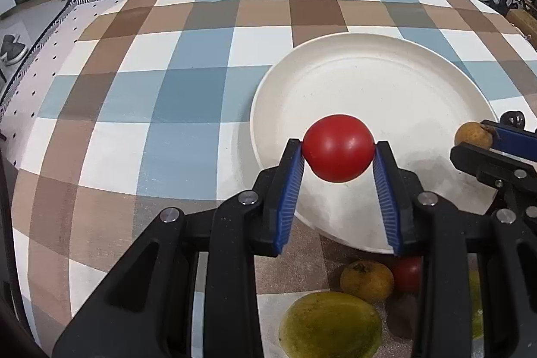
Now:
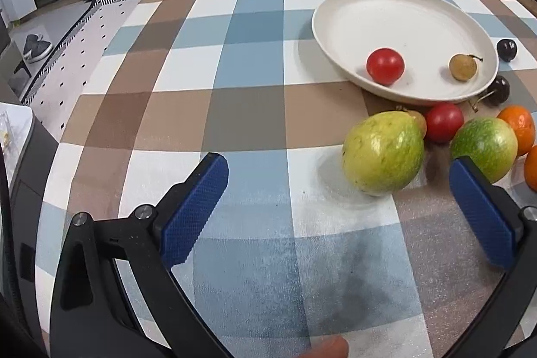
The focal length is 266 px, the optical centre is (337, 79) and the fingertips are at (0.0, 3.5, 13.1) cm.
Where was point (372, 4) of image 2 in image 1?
[343, 61]
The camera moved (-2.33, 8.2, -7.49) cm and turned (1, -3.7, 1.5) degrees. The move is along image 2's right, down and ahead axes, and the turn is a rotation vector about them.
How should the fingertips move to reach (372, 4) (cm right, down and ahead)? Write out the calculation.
Same point in image 1: (343, 61)
Lens distortion: small
With the camera's turn undone = (343, 61) rotated by (-1, 3.7, -1.5) degrees = (360, 65)
Shift in y = 65 - 4 = 61 px
Pixels from centre = 65 - 79 = -14 px
Depth = (focal length * move down - pixels from centre * move ahead) / shift = (266 * 8.2 - (-14) * (-7.49)) / 61 = (2181.2 - 104.86) / 61 = 2076.34 / 61 = 34.0 cm
Right of the camera ≈ 4.6 cm
Down from the camera ≈ -9.8 cm
From the fingertips = (right, down, depth) - fingertips = (4.6, -9.8, 34.0) - (0.0, 3.5, 13.1) = (4.6, -13.3, 20.9) cm
Between the fingers? no
